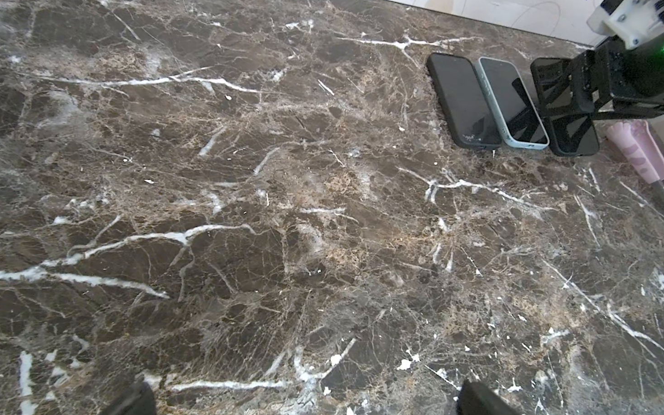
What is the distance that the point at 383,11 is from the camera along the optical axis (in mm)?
494

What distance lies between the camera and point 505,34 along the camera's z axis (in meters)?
0.587

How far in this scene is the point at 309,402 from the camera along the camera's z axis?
22.4 centimetres

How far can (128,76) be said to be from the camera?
11.63 inches

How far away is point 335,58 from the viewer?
409 millimetres

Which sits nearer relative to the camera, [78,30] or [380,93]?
[78,30]

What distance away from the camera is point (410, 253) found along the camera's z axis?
12.36 inches

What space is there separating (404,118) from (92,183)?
34.0cm

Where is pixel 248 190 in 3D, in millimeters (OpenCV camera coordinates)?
(-79, -14, 283)

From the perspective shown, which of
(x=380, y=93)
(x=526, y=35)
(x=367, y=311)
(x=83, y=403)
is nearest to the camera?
(x=83, y=403)

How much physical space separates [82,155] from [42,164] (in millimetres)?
28

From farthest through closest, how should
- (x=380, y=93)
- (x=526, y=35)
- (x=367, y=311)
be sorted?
(x=526, y=35), (x=380, y=93), (x=367, y=311)

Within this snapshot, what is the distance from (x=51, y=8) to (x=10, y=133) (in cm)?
14.7

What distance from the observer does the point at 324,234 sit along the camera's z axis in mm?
289

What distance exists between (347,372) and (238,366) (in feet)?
0.285

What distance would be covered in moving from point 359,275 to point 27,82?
34.1 centimetres

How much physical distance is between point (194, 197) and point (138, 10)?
0.228 meters

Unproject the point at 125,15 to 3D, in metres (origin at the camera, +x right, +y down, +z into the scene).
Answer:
(-0.225, -0.194, 0.328)

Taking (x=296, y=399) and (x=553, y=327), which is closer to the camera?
(x=296, y=399)

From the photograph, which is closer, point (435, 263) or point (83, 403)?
point (83, 403)

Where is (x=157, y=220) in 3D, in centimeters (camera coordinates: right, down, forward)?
(-14.7, 1.1, 24.4)

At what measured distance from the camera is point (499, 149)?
0.436m

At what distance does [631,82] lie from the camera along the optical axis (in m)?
0.391
